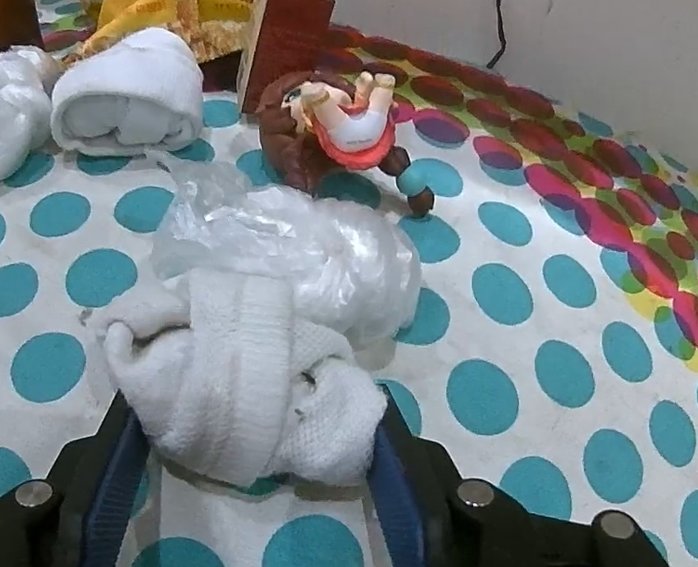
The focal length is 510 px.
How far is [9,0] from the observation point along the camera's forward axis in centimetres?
18.9

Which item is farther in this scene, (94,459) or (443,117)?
(443,117)

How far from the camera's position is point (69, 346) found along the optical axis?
134mm

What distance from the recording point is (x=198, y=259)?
0.120 m

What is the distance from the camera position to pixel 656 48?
23.2cm

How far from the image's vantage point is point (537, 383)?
0.152 m

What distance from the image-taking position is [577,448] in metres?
0.140

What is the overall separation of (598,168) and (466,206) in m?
0.097

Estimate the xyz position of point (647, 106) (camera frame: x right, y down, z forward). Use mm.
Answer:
(189, -104, 258)

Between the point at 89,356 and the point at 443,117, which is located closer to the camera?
the point at 89,356

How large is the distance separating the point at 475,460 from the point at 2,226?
0.598 feet

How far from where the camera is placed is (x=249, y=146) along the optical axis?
20.4 cm

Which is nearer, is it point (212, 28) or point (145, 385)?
point (145, 385)

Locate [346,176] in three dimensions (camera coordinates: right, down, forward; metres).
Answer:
(0.000, -0.042, 0.200)

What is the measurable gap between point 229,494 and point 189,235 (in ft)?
0.220

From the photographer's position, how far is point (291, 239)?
12.5cm

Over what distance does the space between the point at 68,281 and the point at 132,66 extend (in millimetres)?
84

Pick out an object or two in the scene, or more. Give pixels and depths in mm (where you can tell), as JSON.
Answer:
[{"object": "clear plastic bag", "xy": [297, 244]}, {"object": "red box", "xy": [288, 31], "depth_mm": 183}, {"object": "doll", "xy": [337, 120], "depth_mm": 155}, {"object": "rolled white sock", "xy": [246, 382], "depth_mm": 95}]
